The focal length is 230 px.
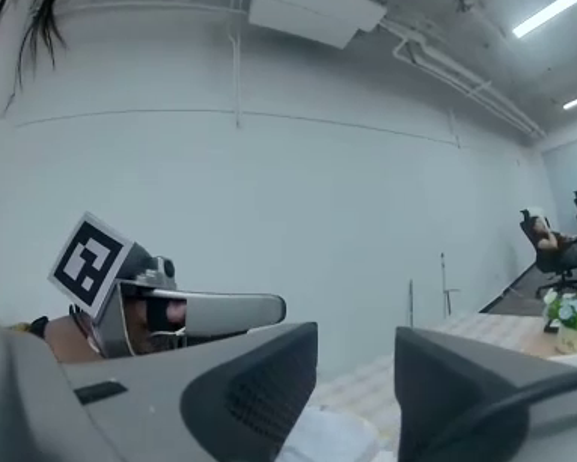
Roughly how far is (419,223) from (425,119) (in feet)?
4.06

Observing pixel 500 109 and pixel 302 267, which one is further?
pixel 500 109

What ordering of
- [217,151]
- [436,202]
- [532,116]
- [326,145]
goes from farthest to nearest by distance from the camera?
1. [532,116]
2. [436,202]
3. [326,145]
4. [217,151]

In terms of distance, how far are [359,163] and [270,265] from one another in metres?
1.00

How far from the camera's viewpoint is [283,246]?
141.4 centimetres

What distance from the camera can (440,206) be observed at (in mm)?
1840

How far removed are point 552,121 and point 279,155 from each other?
222.09 inches

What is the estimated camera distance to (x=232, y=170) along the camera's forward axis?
54.47 inches

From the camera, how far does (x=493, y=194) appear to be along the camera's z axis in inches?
86.43

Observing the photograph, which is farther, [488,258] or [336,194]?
[488,258]

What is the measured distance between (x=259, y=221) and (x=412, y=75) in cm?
243.4

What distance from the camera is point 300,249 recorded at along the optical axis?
4.715 ft

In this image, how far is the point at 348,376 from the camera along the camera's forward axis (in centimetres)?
63.1

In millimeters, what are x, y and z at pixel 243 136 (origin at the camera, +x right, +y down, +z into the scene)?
(-310, -599, 1424)

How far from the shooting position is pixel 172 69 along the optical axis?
1.33 meters

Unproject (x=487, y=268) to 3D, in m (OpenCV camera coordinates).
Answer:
(2.247, 0.504, 1.958)

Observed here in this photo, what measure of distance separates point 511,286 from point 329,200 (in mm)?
2901

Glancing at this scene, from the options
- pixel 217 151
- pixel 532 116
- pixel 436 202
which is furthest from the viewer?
pixel 532 116

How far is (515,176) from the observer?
8.356 ft

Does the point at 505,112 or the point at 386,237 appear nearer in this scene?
the point at 386,237

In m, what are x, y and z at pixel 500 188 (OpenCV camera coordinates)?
(3.019, -0.576, 2.294)

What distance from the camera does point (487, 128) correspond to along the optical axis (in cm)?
243.6

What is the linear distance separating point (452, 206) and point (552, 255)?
1287 mm
